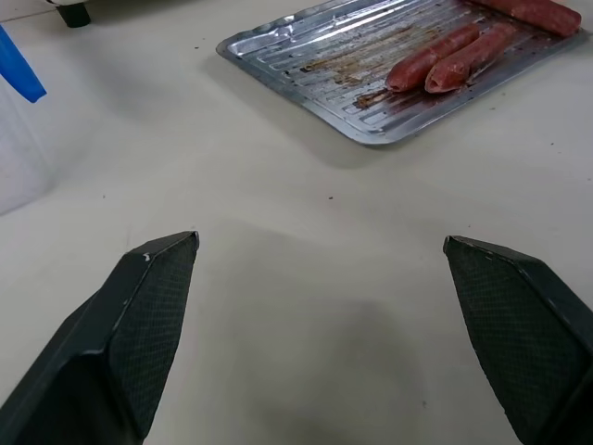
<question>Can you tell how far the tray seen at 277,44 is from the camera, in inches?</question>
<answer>9.2</answer>
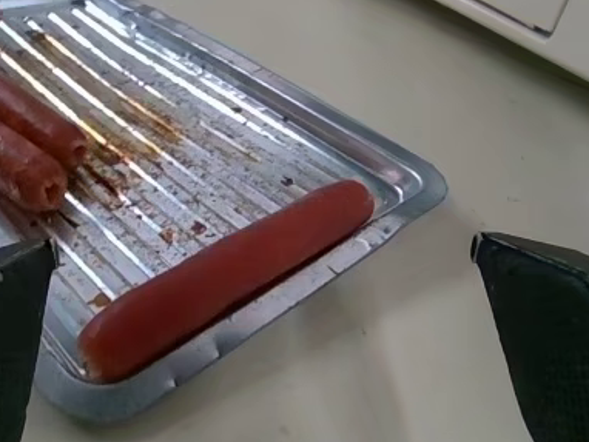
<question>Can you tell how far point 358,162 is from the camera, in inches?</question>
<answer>8.6</answer>
